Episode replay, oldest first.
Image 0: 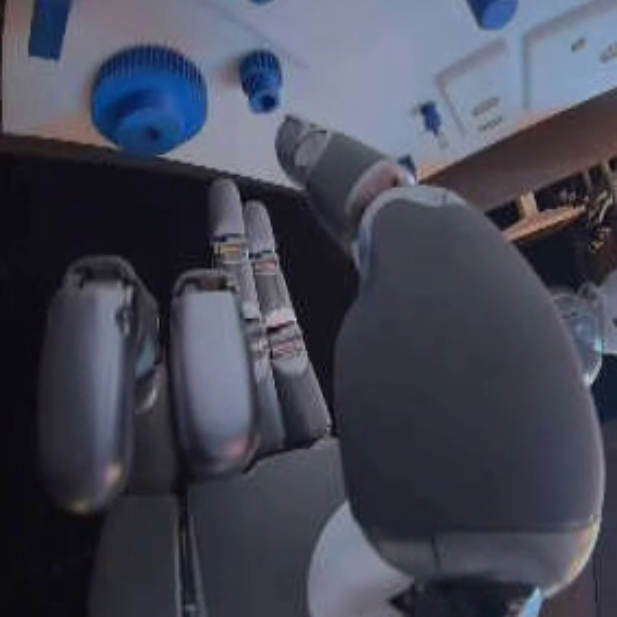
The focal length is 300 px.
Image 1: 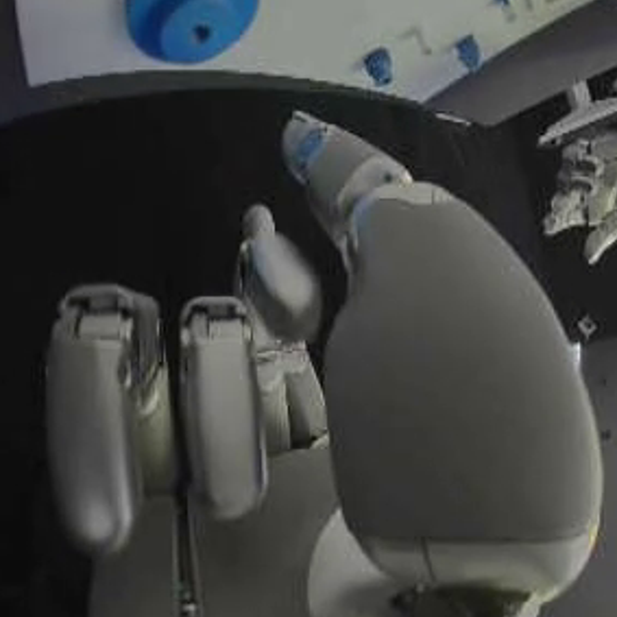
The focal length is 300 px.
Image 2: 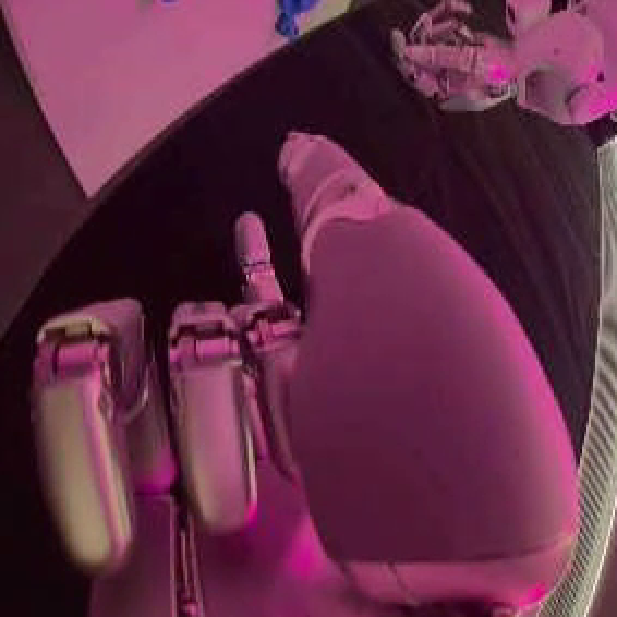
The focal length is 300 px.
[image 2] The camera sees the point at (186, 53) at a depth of 18 cm.
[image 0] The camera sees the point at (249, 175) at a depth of 24 cm.
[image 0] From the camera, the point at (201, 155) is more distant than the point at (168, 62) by 9 cm.
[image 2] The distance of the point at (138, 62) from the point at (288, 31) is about 17 cm.
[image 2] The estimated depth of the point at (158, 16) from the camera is 13 cm.
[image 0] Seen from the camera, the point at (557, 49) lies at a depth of 12 cm.
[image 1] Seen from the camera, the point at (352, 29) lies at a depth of 16 cm.
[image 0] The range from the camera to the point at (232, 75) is 13 cm.
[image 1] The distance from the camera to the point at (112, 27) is 9 cm.
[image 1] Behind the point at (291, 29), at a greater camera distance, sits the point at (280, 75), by 4 cm.
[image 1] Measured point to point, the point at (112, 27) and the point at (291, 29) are 10 cm apart.
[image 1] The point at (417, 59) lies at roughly 22 cm from the camera.
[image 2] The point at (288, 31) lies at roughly 25 cm from the camera.
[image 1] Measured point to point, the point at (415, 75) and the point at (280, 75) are 15 cm apart.
